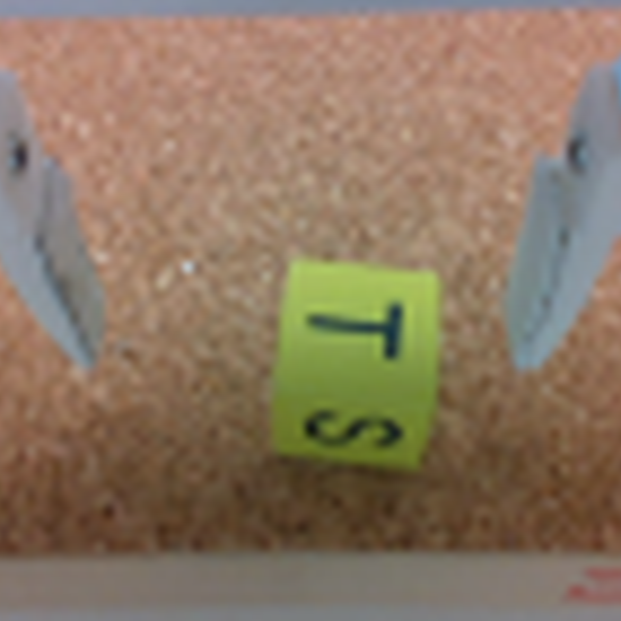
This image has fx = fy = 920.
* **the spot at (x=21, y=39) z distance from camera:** 30.2 centimeters
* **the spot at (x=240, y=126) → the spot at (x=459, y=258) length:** 8.0 centimeters
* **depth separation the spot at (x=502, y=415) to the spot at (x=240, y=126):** 5.4 centimeters
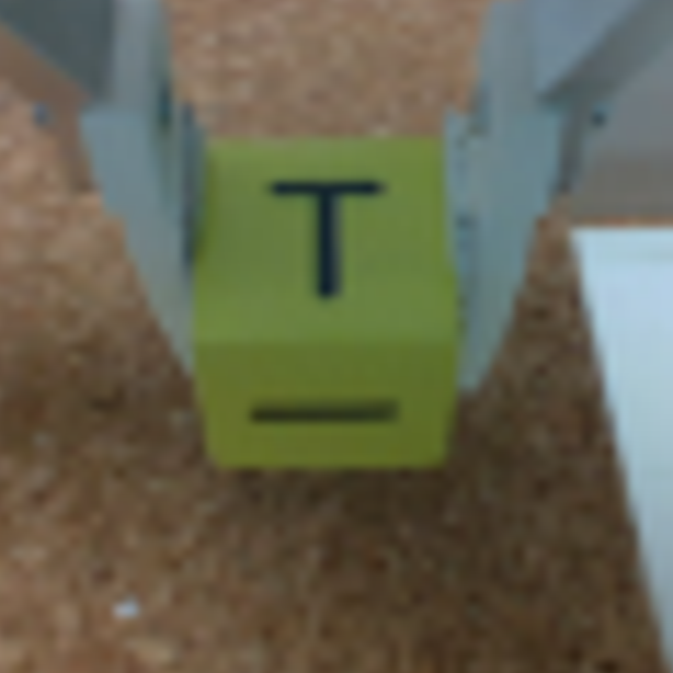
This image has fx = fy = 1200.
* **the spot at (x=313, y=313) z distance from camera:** 17.1 centimeters
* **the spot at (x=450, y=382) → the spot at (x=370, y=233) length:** 2.6 centimeters
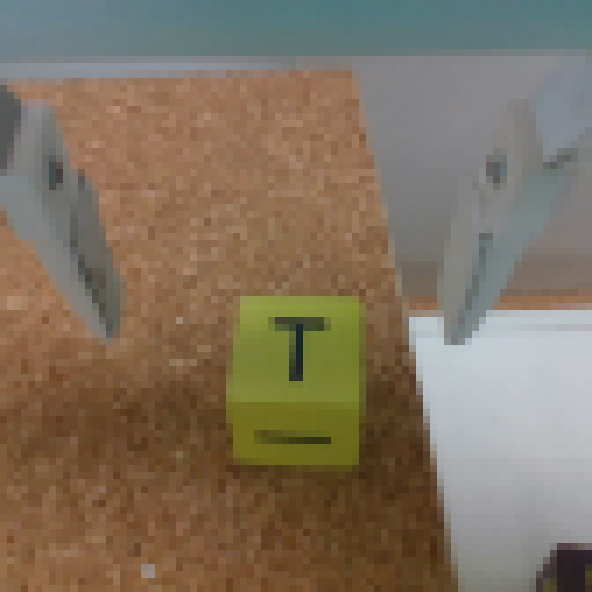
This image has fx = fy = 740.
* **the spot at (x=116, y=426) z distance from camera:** 21.9 centimeters
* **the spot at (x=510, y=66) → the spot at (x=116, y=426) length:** 32.7 centimeters
